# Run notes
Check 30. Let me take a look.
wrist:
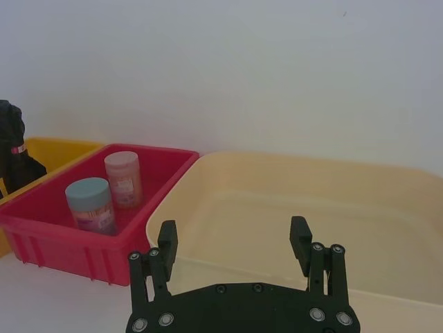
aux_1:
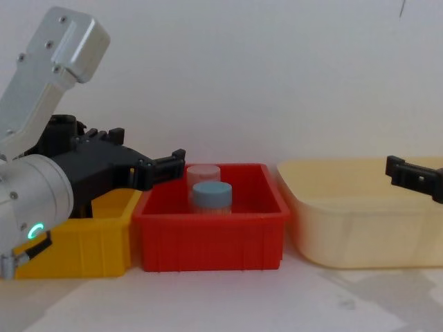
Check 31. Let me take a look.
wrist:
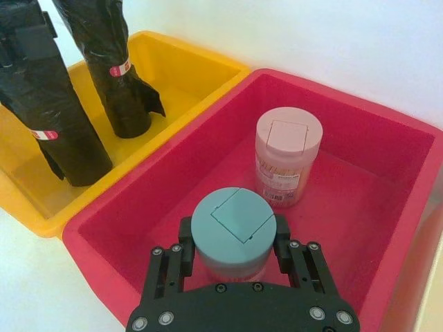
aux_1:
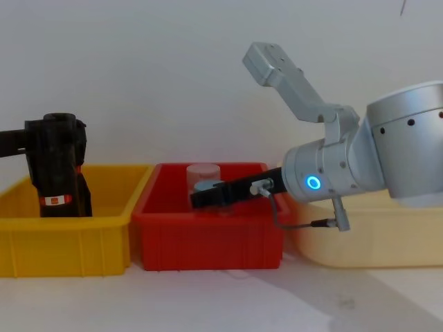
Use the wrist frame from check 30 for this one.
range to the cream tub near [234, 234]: 0.383 meters
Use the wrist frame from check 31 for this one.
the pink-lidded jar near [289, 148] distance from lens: 0.193 meters
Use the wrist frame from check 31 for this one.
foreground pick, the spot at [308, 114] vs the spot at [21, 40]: The spot at [21, 40]
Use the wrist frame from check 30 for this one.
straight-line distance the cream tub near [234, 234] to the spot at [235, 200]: 0.078 meters
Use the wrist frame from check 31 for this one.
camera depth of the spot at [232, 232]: 0.152 meters
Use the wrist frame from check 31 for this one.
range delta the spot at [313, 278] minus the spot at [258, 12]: -0.135 meters
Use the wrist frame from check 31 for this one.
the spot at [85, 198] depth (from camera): 0.187 meters
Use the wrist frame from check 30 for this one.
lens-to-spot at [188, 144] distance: 0.480 meters
